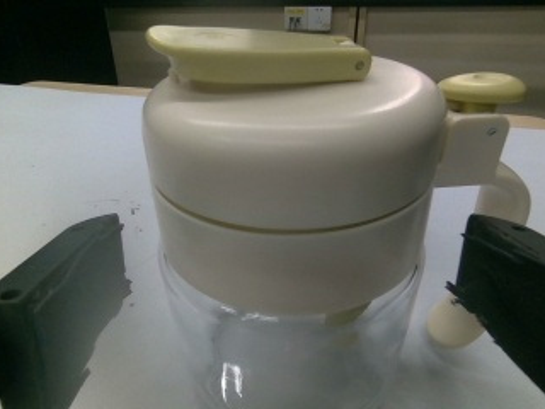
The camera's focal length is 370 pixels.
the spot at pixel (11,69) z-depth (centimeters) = 97.6
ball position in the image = ball not found
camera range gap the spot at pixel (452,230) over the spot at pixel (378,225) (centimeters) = 14.2
